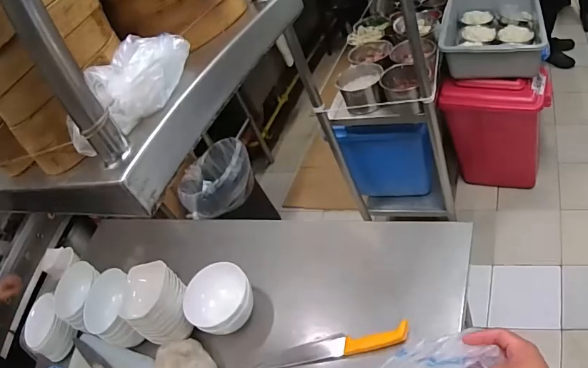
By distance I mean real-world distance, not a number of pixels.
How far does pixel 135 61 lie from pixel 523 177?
1.910m

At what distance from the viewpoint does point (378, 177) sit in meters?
1.811

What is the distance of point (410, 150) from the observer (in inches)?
67.46

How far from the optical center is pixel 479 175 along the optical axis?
6.257ft

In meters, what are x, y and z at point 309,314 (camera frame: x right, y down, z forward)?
(0.028, 0.304, 1.012)

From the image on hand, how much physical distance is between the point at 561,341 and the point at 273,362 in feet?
3.794

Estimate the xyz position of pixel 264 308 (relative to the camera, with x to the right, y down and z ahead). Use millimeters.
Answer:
(-78, 285, 1011)

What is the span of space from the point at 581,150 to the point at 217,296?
184.7 cm

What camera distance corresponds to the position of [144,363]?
1.022m

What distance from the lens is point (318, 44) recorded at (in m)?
3.246

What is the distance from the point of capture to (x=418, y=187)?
1840 millimetres

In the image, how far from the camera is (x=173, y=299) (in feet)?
3.264

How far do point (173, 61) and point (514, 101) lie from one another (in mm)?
1560

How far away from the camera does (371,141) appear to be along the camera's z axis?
1742 millimetres

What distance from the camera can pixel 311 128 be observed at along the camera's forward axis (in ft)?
9.374

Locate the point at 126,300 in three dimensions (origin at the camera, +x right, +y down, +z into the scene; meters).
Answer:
(-0.428, 0.265, 1.005)

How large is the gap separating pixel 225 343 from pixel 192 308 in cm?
11.4
